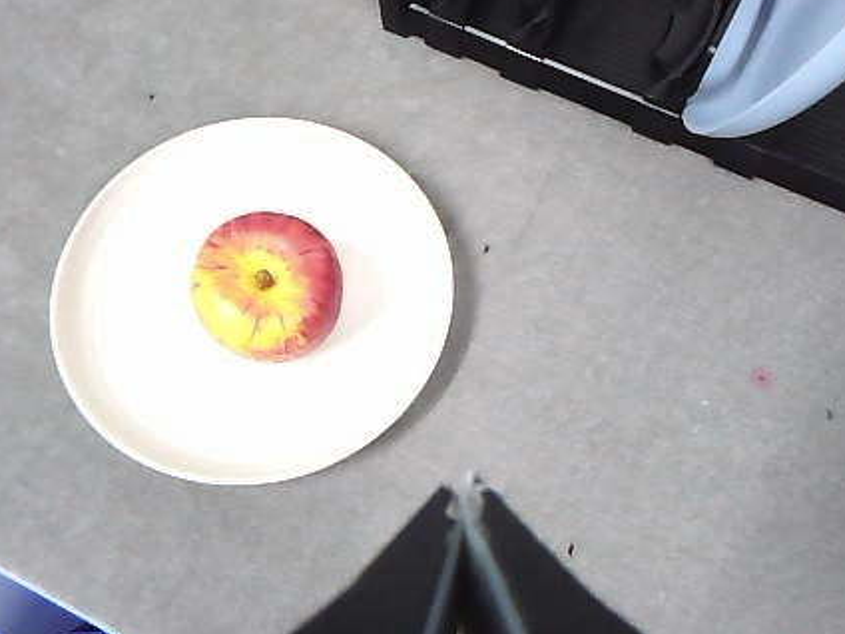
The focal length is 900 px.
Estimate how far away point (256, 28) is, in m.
0.54
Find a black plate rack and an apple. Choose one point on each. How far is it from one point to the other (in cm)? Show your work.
Black plate rack: at (584, 10), depth ~ 53.7 cm
Apple: at (266, 274), depth ~ 41.4 cm
Offset across the image ~ 23.1 cm
Depth offset = 53.7 - 41.4 = 12.3 cm
Straight-line distance = sqrt(offset across the image**2 + depth offset**2) = sqrt(23.1**2 + 12.3**2) = 26.2 cm
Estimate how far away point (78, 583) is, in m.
0.43
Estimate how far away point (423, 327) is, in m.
0.46
